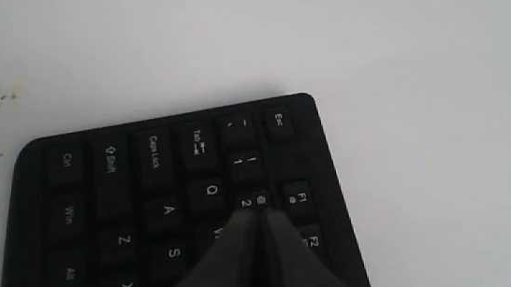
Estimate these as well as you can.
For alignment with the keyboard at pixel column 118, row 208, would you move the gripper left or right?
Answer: left
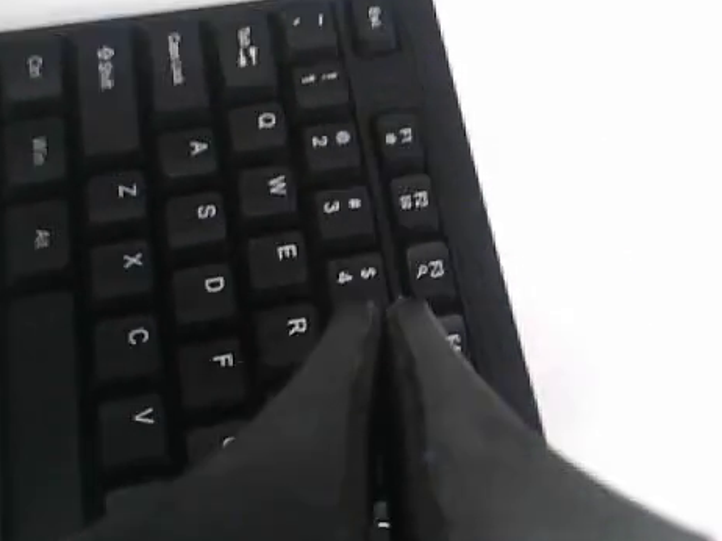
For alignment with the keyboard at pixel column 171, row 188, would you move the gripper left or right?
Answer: left
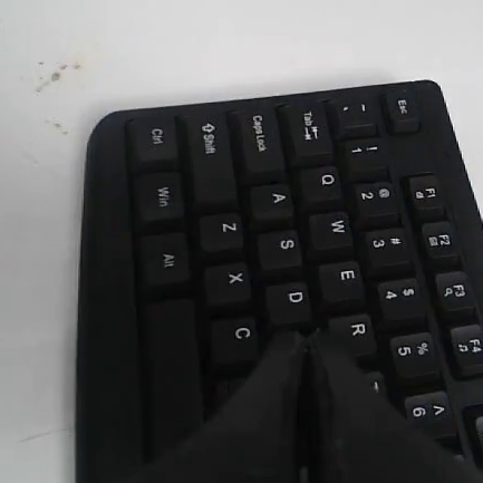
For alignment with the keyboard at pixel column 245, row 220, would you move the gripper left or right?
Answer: left
